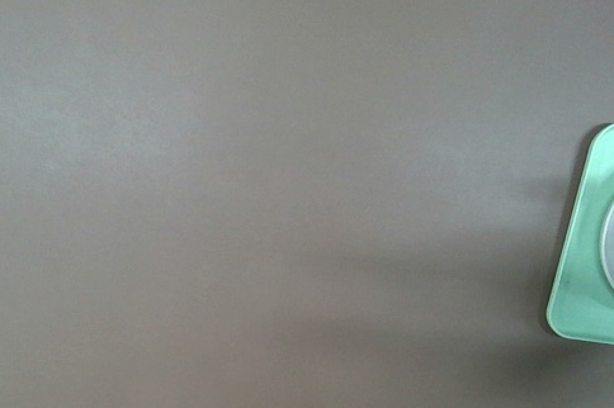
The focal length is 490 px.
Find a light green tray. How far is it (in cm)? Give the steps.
Position in the image: (586, 312)
Opposite edges: (596, 136), (596, 341)
Apparent size = 341 - 136 = 205 px
True size ≈ 25.6 cm
Depth = focal length * true size / apparent size = 490 * 25.6 / 205 = 61.2 cm
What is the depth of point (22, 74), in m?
0.558
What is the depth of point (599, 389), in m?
0.639
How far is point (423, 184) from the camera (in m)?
0.588
